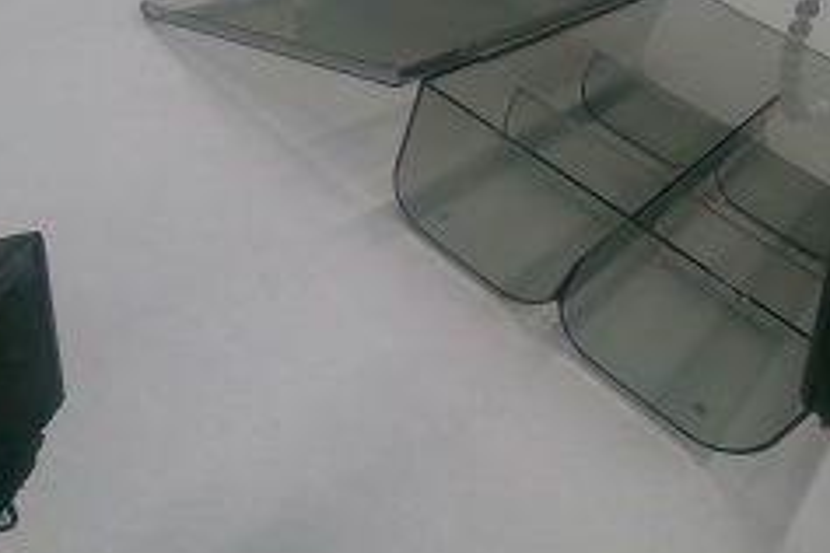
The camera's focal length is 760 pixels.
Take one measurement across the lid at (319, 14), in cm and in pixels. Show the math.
True size ≈ 16.0 cm
Opposite edges: (148, 14), (590, 14)
Apparent size = 590 − 148 = 442 px
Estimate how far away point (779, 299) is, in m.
0.245
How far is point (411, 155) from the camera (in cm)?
21.8
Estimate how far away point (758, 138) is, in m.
0.321
